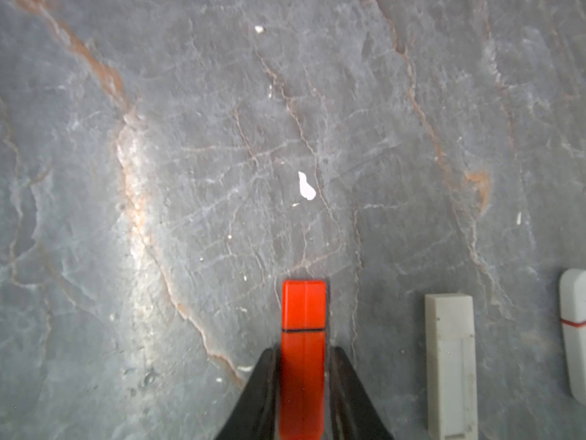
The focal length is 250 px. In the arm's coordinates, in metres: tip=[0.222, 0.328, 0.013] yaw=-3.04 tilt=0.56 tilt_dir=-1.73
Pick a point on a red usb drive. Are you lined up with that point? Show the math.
Red usb drive: at (303, 343)
Where the gripper would land: (304, 359)
Offset right in the picture ≈ -0.001 m
Offset up in the picture ≈ 0.007 m
Picture right, in the arm's axes = (cos(yaw), sin(yaw)) = (cos(-3.04), sin(-3.04)) = (-0.995, -0.101)
Picture up, in the arm's axes = (-sin(yaw), cos(yaw)) = (0.101, -0.995)
Move = offset right × picture right + offset up × picture up = -0.001 × (-0.995, -0.101) + 0.007 × (0.101, -0.995) = (0.002, -0.007) m
New position = tip + move = (0.222, 0.328) + (0.002, -0.007) = (0.224, 0.321) m
Distance to move = √(0.002² + (-0.007)²) = 0.007 m
Lined up (within 0.02 m)? 0.007 < 0.02, so yes
